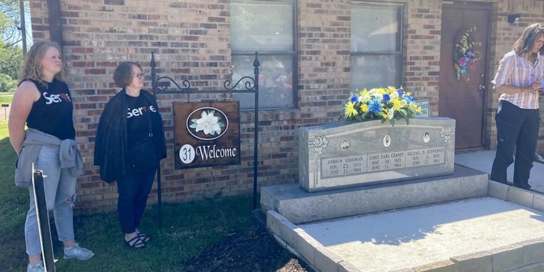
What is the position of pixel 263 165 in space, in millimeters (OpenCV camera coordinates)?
(-114, 397, 5938)

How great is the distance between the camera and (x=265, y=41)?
19.4 ft

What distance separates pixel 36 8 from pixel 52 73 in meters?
1.43

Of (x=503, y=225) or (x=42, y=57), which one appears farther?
(x=503, y=225)

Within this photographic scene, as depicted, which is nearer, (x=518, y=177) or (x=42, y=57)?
(x=42, y=57)

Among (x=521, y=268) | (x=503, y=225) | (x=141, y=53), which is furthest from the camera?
(x=141, y=53)

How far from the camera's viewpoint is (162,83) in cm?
504

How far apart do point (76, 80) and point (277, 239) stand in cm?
286

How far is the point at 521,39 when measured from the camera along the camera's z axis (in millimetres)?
4914

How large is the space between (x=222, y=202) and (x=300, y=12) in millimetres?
2713

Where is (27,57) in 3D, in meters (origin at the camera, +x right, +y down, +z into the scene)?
(-2.02, -0.65, 3.62)

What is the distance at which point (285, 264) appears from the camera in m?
3.65

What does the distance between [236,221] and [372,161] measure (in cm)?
164

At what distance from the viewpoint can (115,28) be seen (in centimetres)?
498

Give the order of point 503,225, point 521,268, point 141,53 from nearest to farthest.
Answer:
point 521,268 → point 503,225 → point 141,53

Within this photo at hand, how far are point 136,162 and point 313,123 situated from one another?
2763mm

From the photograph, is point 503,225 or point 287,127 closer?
point 503,225

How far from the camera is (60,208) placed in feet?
12.8

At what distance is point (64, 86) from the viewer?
3852 mm

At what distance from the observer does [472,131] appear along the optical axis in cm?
727

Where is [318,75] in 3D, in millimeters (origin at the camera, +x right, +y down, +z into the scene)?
(636, -842, 6039)

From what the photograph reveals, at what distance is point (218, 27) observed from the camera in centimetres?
545

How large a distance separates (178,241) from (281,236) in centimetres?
106
